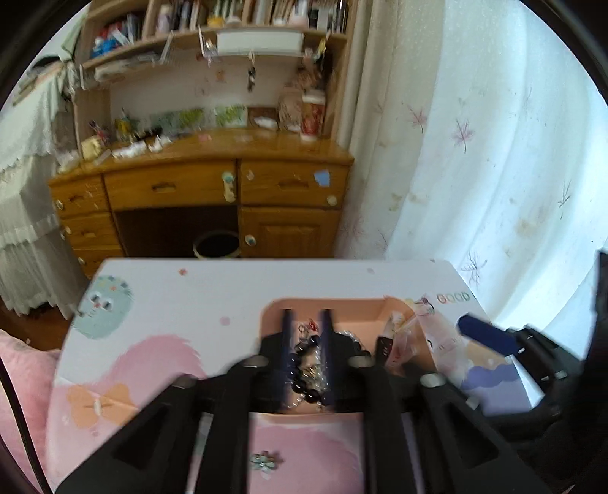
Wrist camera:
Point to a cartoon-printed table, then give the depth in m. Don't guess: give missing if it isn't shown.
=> 170,296, 0.281m
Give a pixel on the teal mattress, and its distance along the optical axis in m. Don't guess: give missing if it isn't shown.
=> missing
